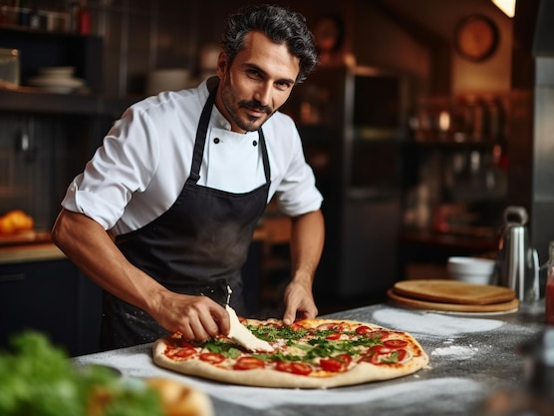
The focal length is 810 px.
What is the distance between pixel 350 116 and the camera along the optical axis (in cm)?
729

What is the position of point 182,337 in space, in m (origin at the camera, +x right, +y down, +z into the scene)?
(-0.26, 0.36, 2.23)

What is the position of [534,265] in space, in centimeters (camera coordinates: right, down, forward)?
(103, 23, 321)

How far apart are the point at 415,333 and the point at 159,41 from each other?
4.28 meters

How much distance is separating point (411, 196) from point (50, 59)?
392 cm

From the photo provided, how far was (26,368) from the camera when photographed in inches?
46.4

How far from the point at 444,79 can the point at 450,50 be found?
0.28 m

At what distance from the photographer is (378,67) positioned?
7.75 m

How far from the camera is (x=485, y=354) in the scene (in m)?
2.30

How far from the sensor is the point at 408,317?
2.81m

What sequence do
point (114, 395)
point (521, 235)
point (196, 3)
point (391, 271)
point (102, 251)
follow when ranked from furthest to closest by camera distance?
point (391, 271), point (196, 3), point (521, 235), point (102, 251), point (114, 395)

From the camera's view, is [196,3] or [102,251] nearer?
[102,251]

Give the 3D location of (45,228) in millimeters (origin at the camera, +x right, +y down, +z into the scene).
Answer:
(-1527, 138, 5318)

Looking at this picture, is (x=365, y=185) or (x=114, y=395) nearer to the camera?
(x=114, y=395)

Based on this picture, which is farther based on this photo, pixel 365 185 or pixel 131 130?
pixel 365 185

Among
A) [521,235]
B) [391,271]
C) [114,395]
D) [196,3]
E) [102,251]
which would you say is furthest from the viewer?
[391,271]

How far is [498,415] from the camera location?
3.77 ft

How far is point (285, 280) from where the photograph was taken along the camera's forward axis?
6508mm

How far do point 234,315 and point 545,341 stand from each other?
1.03 m

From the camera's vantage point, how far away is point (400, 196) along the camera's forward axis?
308 inches

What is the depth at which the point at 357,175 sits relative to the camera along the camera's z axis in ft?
24.5

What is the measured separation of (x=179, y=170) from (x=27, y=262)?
2048 mm

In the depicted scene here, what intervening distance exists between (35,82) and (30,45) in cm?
36
